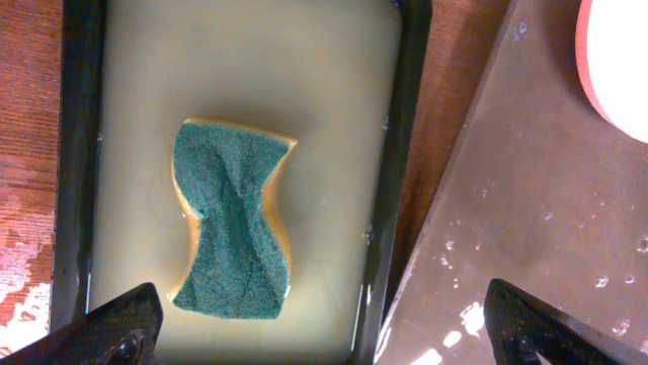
> Looking at this photo, is the point at x=628, y=50 farther from the camera than the point at x=207, y=260?
yes
> Work out how far the green-and-yellow sponge at x=231, y=217 is from the camera's viewpoint. Measure in centimetres. Leave out the unit.
19
> Give me the range from the camera to the point at x=511, y=138. Measure in centimetres. Leave out the unit.
26
> What's the distance to the point at x=422, y=52 from the camera position? Measure in centimetres. Leave out the unit.
22
> Could you estimate how far the point at x=83, y=287 is from the camera? Measure in centimetres. Leave out the unit.
21
